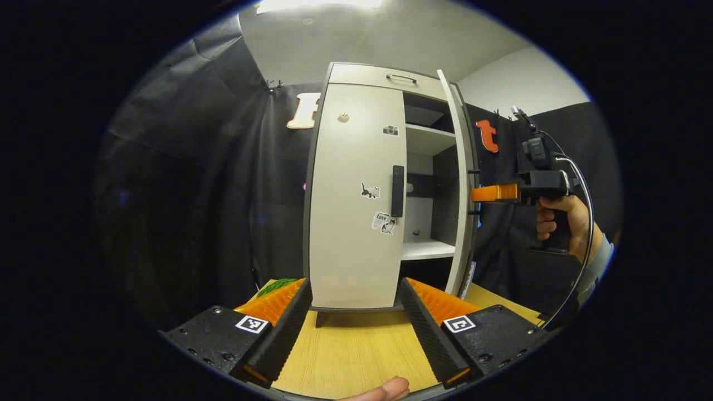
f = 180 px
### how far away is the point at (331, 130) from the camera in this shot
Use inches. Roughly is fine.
17 in.

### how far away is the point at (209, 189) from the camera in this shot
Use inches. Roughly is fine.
19 in.

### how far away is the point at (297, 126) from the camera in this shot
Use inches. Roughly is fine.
33 in.

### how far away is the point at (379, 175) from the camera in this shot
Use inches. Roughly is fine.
18 in.

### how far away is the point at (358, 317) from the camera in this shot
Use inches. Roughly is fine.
21 in.

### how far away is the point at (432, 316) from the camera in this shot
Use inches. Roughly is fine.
3 in.

